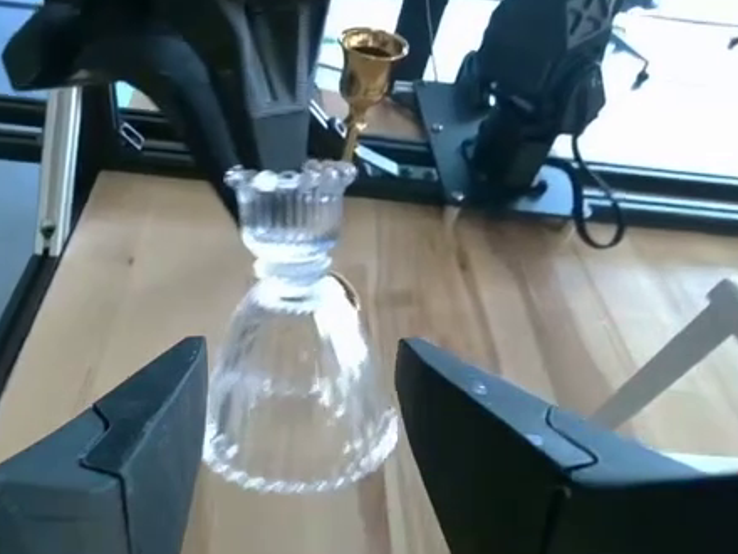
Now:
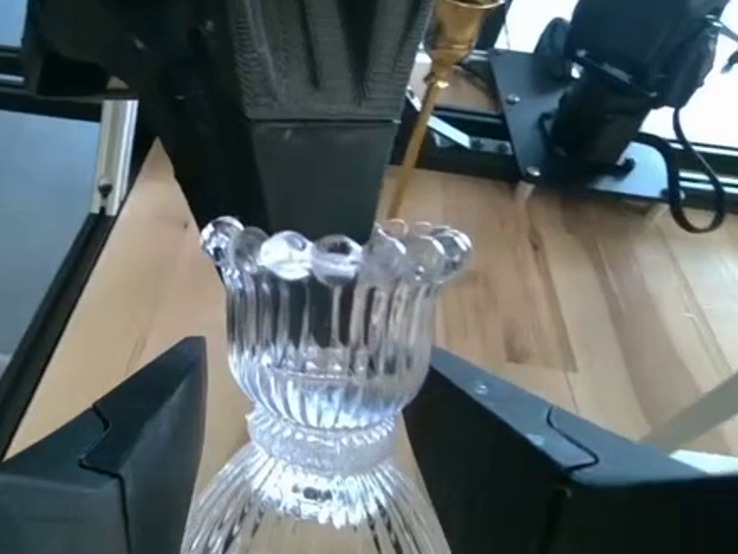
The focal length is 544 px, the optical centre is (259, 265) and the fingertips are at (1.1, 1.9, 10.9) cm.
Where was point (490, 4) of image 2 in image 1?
[396, 56]
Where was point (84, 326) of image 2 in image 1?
[32, 362]
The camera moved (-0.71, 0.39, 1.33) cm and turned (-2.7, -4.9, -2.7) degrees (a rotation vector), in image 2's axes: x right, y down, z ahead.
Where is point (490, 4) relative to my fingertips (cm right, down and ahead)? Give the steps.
Same point in image 1: (396, 56)
Lens distortion: small, but the parallax is too slight for a reliable depth
Estimated depth ≈ 23.2 cm
Right of the camera ≈ 10.0 cm
Down from the camera ≈ -11.2 cm
From the fingertips = (right, down, depth) - fingertips = (10.0, -11.2, 23.2) - (1.1, 1.9, 10.9) = (8.9, -13.1, 12.3) cm
Between the fingers? no
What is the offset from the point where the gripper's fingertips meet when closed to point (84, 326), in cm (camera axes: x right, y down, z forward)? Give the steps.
Same point in image 1: (32, 362)
Lens distortion: small
With the camera's turn undone = (32, 362) rotated by (2.7, 4.9, 2.7) degrees = (83, 324)
Parallax in y = 324 - 326 = -2 px, too small to triangulate
Estimated depth ≈ 33.6 cm
Right of the camera = (x - centre x) · depth / focal length = (84 - 259) · 33.6 / 544 = -10.8 cm
Down from the camera = (y - centre y) · depth / focal length = (326 - 265) · 33.6 / 544 = 3.8 cm
From the fingertips = (right, down, depth) - fingertips = (-10.8, 3.8, 33.6) - (1.1, 1.9, 10.9) = (-11.9, 1.9, 22.7) cm
Between the fingers? no
